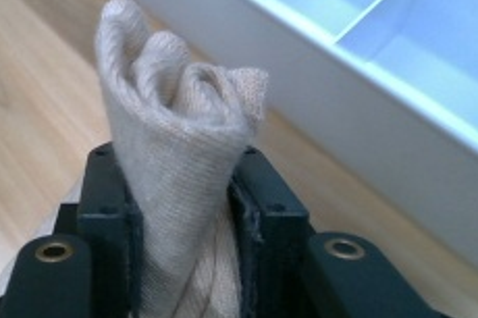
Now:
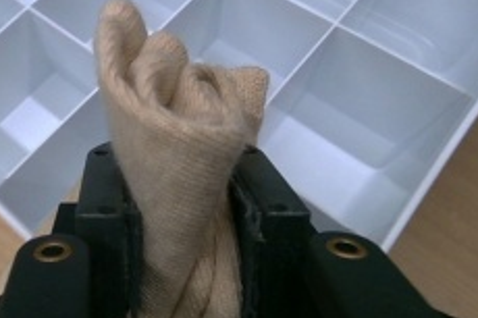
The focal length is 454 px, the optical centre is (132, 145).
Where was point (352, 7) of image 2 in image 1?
out of view
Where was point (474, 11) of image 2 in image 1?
out of view
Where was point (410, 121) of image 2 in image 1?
out of view
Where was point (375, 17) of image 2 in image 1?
out of view
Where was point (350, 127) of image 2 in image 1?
out of view
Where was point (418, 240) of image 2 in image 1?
out of view
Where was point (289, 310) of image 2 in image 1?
on the gripper
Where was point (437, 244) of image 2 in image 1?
out of view
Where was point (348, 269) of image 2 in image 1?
on the gripper
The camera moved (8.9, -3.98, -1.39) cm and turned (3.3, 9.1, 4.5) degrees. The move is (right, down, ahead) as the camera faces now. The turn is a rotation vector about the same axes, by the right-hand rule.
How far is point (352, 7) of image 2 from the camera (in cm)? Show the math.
Same point in image 1: out of view, so can't triangulate
Depth ≈ 20.8 cm
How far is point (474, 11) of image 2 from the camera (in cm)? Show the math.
Same point in image 1: out of view, so can't triangulate
Depth ≈ 22.5 cm
